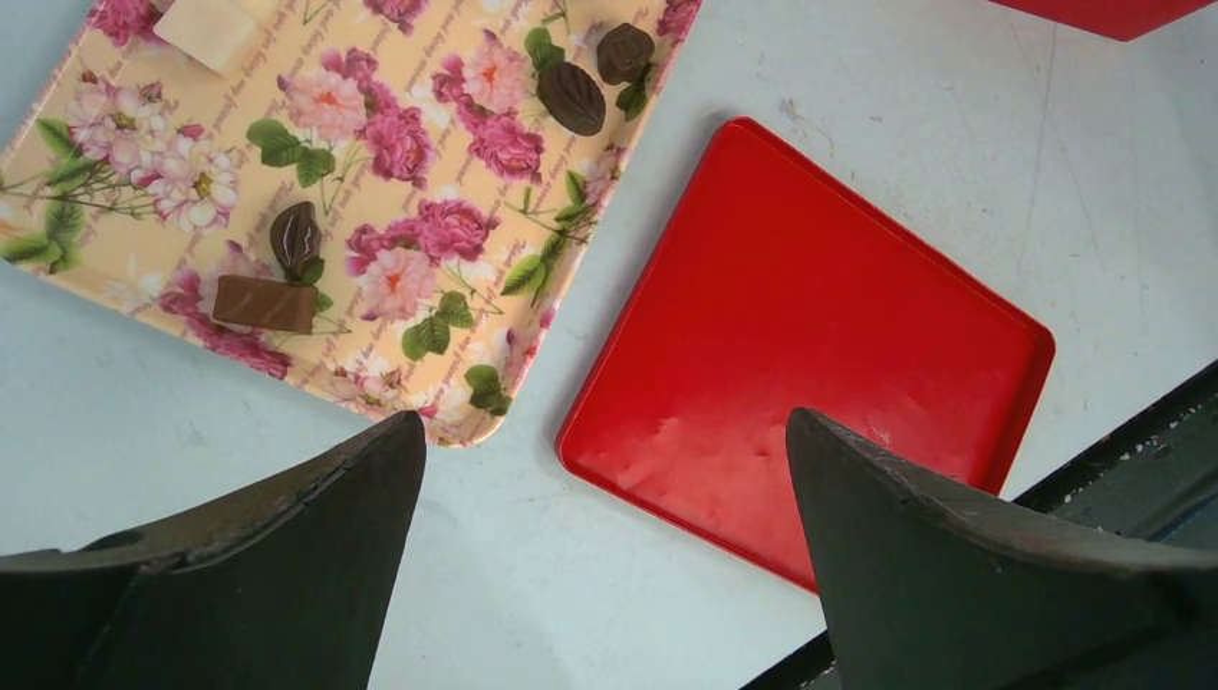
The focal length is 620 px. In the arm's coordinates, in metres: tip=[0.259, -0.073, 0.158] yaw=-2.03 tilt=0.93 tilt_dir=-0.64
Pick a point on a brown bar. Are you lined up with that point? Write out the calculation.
Brown bar: pixel (260, 302)
Spot straight below the gripper: (531, 392)
Gap right in the image ≈ -0.114 m
Gap up in the image ≈ 0.039 m
Image right, in the arm's axes = (cos(yaw), sin(yaw)) = (cos(-2.03), sin(-2.03)) = (-0.443, -0.896)
Image up, in the arm's axes = (-sin(yaw), cos(yaw)) = (0.896, -0.443)
Move = gap right * image right + gap up * image up = -0.114 * (-0.443, -0.896) + 0.039 * (0.896, -0.443) = (0.085, 0.085) m
New position = tip + move = (0.259, -0.073) + (0.085, 0.085) = (0.344, 0.012) m
Distance to move = sqrt(0.085^2 + 0.085^2) = 0.120 m
Lined up (within 0.02 m)? 0.120 >= 0.02, so no
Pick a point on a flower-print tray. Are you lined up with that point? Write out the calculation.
Flower-print tray: pixel (374, 118)
Spot straight below the gripper: (531, 392)
Gap right in the image ≈ -0.072 m
Gap up in the image ≈ 0.123 m
Image right, in the arm's axes = (cos(yaw), sin(yaw)) = (cos(-2.03), sin(-2.03)) = (-0.443, -0.896)
Image up, in the arm's axes = (-sin(yaw), cos(yaw)) = (0.896, -0.443)
Move = gap right * image right + gap up * image up = -0.072 * (-0.443, -0.896) + 0.123 * (0.896, -0.443) = (0.142, 0.010) m
New position = tip + move = (0.259, -0.073) + (0.142, 0.010) = (0.401, -0.063) m
Distance to move = sqrt(0.142^2 + 0.010^2) = 0.142 m
Lined up (within 0.02 m)? 0.142 >= 0.02, so no
